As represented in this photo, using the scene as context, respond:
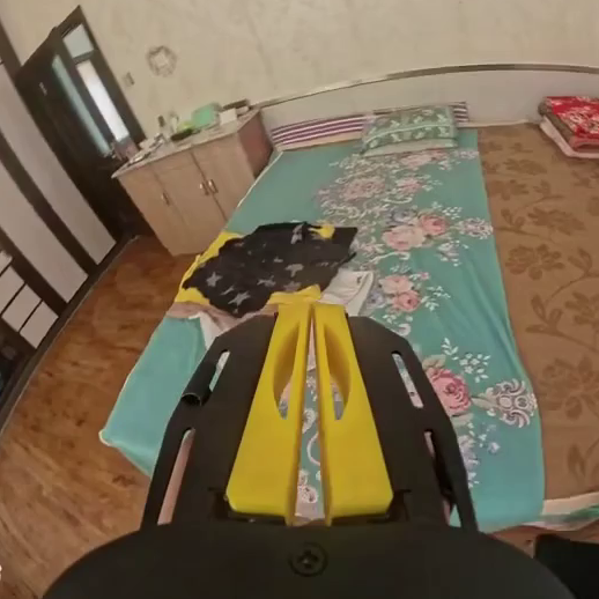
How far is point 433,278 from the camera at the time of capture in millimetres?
981

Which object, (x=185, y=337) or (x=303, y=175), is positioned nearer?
(x=185, y=337)

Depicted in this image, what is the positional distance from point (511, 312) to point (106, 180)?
3400mm

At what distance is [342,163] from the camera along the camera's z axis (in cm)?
177.5

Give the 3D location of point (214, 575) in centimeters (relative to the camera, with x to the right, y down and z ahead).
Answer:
(-1.5, 4.7, 4.3)

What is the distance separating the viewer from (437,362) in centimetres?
77.8

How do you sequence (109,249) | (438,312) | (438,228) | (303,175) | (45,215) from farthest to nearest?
(109,249), (45,215), (303,175), (438,228), (438,312)

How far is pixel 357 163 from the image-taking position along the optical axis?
67.46 inches

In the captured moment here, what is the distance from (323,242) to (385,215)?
0.299m

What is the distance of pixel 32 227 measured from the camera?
7.748 feet

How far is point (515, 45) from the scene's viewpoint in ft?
4.209

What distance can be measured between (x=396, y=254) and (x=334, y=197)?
56.1cm

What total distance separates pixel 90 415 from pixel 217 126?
6.926ft

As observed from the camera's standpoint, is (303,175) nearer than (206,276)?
No

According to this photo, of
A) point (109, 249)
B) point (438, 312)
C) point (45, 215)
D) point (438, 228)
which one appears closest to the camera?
point (438, 312)

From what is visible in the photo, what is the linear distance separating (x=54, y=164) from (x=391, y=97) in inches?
117.91

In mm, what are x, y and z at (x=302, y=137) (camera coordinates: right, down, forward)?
(12, -1128, 2113)

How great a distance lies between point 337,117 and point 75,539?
302.0 cm

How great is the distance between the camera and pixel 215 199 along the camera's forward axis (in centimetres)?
224.3

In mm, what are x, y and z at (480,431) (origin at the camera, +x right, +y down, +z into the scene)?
(397, 291, 615)

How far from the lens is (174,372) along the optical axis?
105.9cm

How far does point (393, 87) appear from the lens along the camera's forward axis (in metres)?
1.729

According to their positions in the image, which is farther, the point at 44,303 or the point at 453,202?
the point at 44,303
